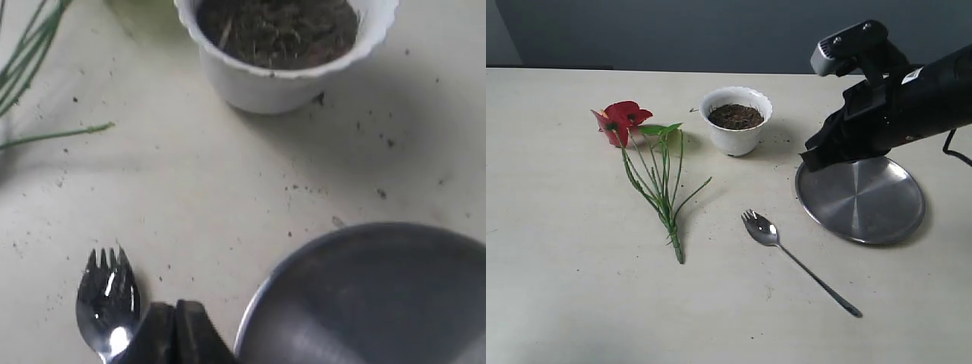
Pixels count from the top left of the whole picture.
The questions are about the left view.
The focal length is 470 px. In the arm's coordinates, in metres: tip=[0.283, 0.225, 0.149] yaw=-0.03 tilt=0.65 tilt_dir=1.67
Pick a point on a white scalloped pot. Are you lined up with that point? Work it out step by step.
White scalloped pot: pixel (287, 75)
Spot straight below the gripper: (197, 344)
Offset right in the picture: about 0.048 m
Offset up in the picture: about 0.135 m
Picture right, in the arm's axes = (cos(yaw), sin(yaw)) = (cos(-0.03), sin(-0.03)) = (1.000, -0.030)
Picture up, in the arm's axes = (-sin(yaw), cos(yaw)) = (0.030, 1.000)
Move = offset right * picture right + offset up * picture up = 0.048 * (1.000, -0.030) + 0.135 * (0.030, 1.000) = (0.052, 0.134) m
Target = tip + move = (0.283, 0.225) + (0.052, 0.134) = (0.335, 0.359) m
Length of the move = sqrt(0.052^2 + 0.134^2) = 0.144 m
Lined up (within 0.02 m)? 0.144 >= 0.02, so no
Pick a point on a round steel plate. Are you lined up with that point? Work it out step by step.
Round steel plate: pixel (372, 335)
Spot straight below the gripper: (197, 344)
Offset right in the picture: about 0.100 m
Offset up in the picture: about 0.007 m
Picture right, in the arm's axes = (cos(yaw), sin(yaw)) = (cos(-0.03), sin(-0.03)) = (1.000, -0.030)
Picture up, in the arm's axes = (-sin(yaw), cos(yaw)) = (0.030, 1.000)
Move = offset right * picture right + offset up * picture up = 0.100 * (1.000, -0.030) + 0.007 * (0.030, 1.000) = (0.100, 0.004) m
Target = tip + move = (0.283, 0.225) + (0.100, 0.004) = (0.383, 0.229) m
Length of the move = sqrt(0.100^2 + 0.004^2) = 0.100 m
Lined up (within 0.02 m)? 0.100 >= 0.02, so no
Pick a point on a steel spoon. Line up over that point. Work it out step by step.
Steel spoon: pixel (109, 308)
Spot straight below the gripper: (197, 344)
Offset right in the picture: about -0.052 m
Offset up in the picture: about 0.019 m
Picture right, in the arm's axes = (cos(yaw), sin(yaw)) = (cos(-0.03), sin(-0.03)) = (1.000, -0.030)
Picture up, in the arm's axes = (-sin(yaw), cos(yaw)) = (0.030, 1.000)
Move = offset right * picture right + offset up * picture up = -0.052 * (1.000, -0.030) + 0.019 * (0.030, 1.000) = (-0.051, 0.021) m
Target = tip + move = (0.283, 0.225) + (-0.051, 0.021) = (0.232, 0.246) m
Length of the move = sqrt((-0.051)^2 + 0.021^2) = 0.055 m
Already lined up (within 0.02 m)? 0.055 >= 0.02, so no
